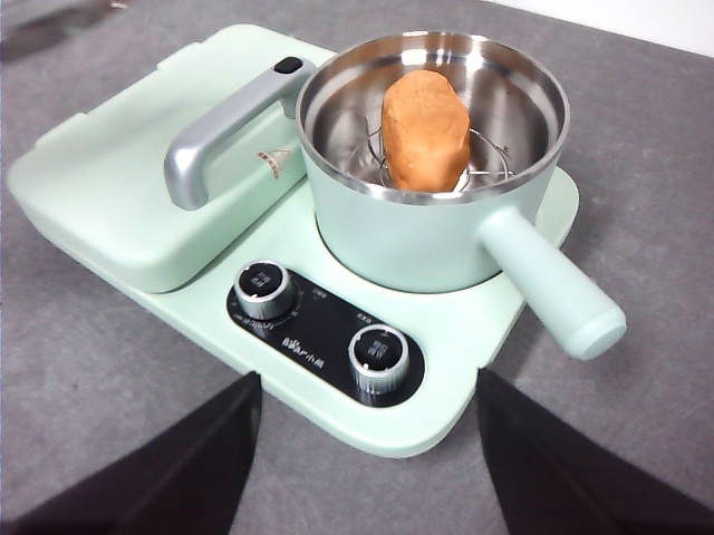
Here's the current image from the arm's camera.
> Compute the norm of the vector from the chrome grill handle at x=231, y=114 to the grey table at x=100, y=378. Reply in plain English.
The distance is about 203 mm.
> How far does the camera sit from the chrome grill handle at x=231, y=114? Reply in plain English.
Roughly 320 mm.
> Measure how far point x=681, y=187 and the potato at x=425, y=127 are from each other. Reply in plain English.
Roughly 284 mm.
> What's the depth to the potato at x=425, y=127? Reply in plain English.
It's roughly 290 mm from the lens.
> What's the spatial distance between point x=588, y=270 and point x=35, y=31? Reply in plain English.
About 740 mm, straight-line.
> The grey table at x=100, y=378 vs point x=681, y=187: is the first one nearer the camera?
yep
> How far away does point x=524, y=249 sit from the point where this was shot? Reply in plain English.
257 mm or so.
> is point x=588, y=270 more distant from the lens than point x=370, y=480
yep
